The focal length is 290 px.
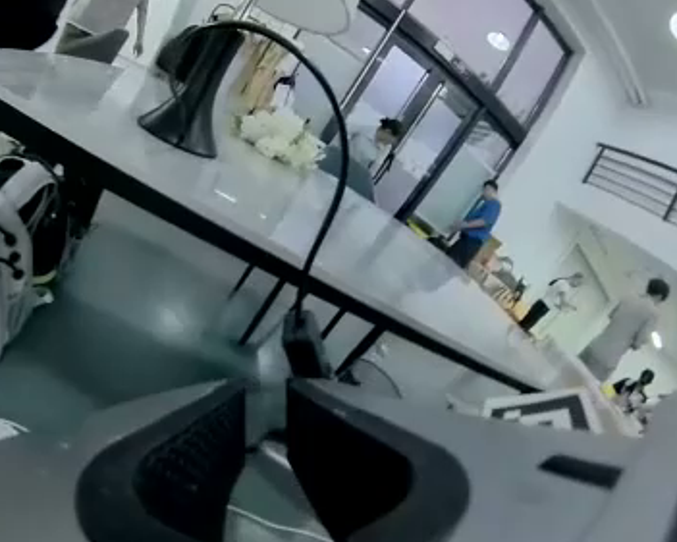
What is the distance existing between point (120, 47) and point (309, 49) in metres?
2.672

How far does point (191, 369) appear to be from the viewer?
33.66 inches

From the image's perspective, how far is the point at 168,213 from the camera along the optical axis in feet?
0.618

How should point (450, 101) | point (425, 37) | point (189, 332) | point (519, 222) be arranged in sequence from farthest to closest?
point (519, 222) → point (450, 101) → point (425, 37) → point (189, 332)

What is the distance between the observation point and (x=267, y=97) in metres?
2.485

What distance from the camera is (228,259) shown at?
1.499 m

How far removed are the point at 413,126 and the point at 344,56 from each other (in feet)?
4.107

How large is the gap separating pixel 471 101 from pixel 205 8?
351.4cm

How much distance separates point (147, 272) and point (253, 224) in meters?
1.062

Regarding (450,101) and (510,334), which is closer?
(510,334)

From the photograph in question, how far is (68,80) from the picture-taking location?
19.9 cm

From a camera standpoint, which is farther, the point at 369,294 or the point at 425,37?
the point at 425,37

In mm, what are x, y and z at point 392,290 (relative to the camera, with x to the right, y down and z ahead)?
(54, 19, 297)

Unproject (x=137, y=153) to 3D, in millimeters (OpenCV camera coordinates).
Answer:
(-153, -91, 178)

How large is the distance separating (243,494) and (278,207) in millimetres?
766

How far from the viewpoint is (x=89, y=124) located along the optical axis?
0.159 metres

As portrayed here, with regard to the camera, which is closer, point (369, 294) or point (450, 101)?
point (369, 294)

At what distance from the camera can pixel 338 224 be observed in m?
0.379

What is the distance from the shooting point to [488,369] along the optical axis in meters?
0.356

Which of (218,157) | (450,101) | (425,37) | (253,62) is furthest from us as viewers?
(450,101)

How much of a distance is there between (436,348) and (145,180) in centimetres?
32.0

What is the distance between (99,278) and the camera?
809 millimetres

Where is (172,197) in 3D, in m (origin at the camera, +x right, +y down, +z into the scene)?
(-0.116, -0.051, 0.178)
